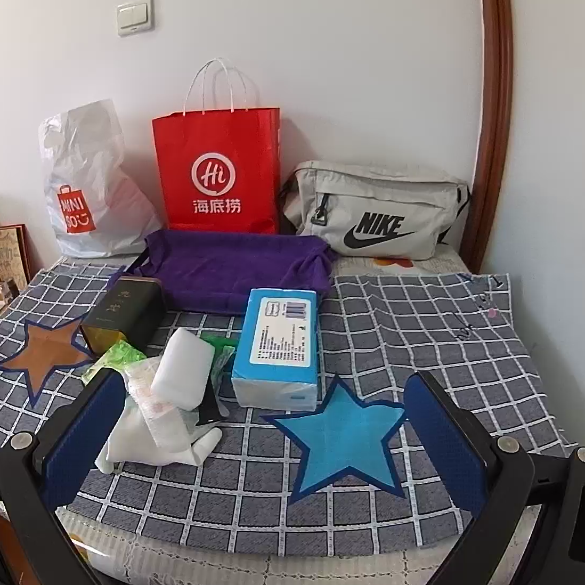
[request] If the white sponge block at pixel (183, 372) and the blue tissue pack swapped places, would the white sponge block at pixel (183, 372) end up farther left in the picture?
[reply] No
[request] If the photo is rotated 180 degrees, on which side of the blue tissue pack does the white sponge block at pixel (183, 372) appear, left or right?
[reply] Right
